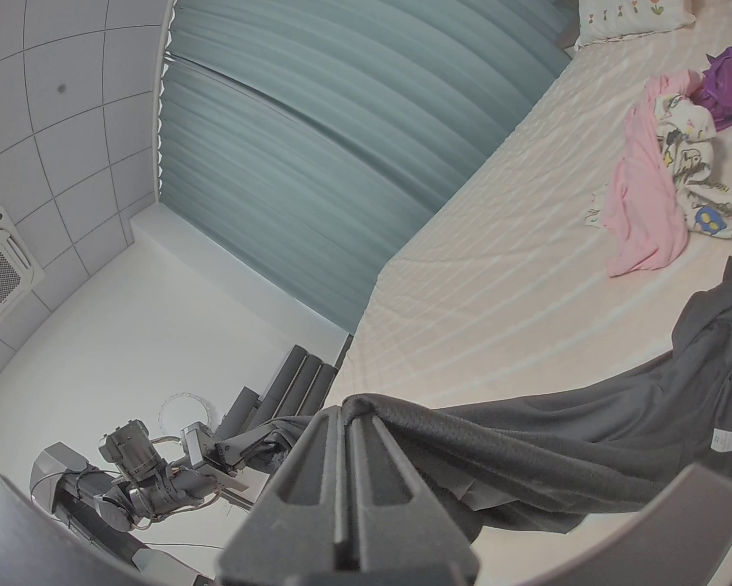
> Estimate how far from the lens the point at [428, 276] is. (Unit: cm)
Close to 94.0 cm.
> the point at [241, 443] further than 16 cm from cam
Yep
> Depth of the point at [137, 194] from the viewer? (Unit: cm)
Roughly 194.0 cm.
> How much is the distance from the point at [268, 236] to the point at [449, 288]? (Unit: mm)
I'd say 1987 mm.
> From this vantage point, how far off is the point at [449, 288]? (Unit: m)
The camera is 0.745 m from the point at [449, 288].
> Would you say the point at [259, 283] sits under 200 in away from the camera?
Yep
